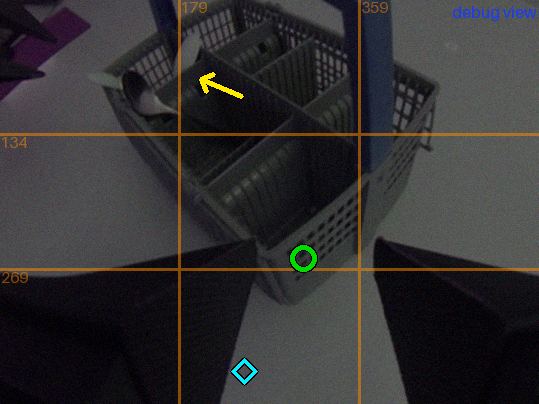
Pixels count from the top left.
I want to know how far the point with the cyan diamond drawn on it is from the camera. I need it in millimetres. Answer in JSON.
{"estimate_mm": 238}

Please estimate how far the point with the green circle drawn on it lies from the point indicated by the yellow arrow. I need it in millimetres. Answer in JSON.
{"estimate_mm": 164}

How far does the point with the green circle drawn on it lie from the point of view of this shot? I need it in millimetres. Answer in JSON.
{"estimate_mm": 184}

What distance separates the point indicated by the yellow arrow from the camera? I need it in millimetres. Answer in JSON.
{"estimate_mm": 261}

